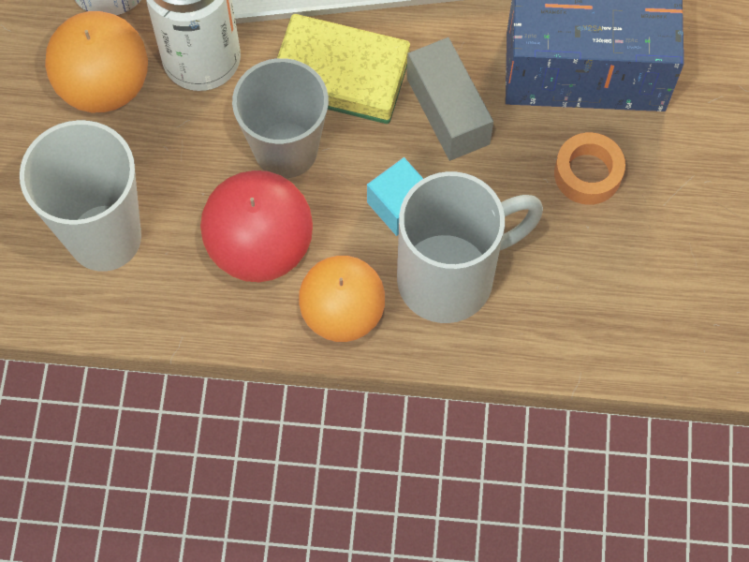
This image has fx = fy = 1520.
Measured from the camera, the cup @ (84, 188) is 109.7 cm away.
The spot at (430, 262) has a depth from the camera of 99.7 cm.
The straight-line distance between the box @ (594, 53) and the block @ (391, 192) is 17.5 cm.
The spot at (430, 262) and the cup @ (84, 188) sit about 27.1 cm from each other.
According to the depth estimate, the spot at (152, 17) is 108.5 cm from the camera.
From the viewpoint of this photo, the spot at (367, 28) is 118.3 cm away.
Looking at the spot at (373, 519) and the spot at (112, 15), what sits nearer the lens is the spot at (112, 15).
